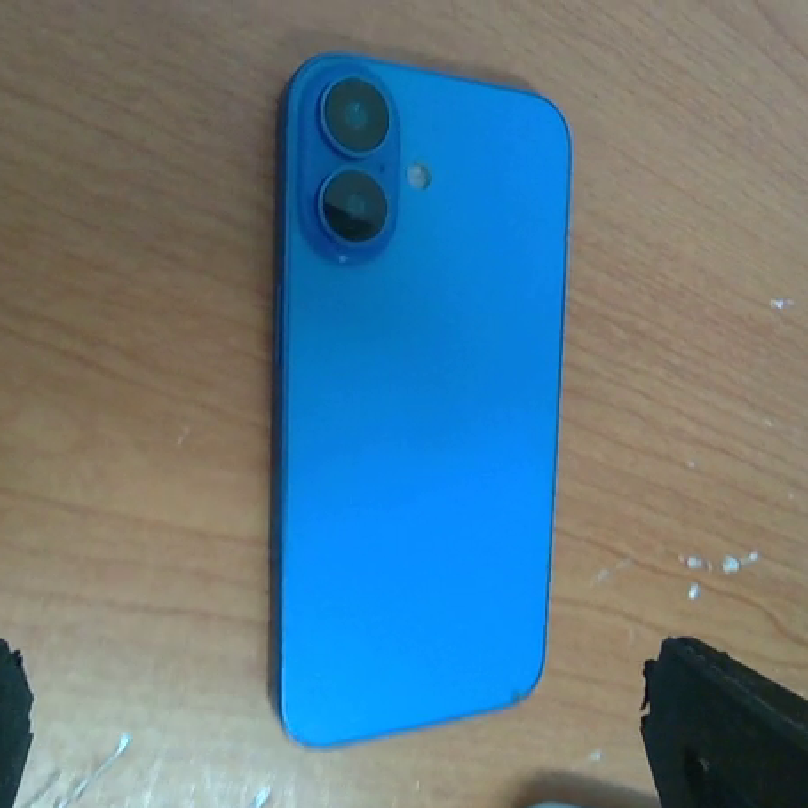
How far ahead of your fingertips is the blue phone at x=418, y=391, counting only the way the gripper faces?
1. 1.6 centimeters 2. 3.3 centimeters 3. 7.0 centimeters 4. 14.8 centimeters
3.
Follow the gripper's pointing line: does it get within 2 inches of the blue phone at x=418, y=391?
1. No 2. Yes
2.
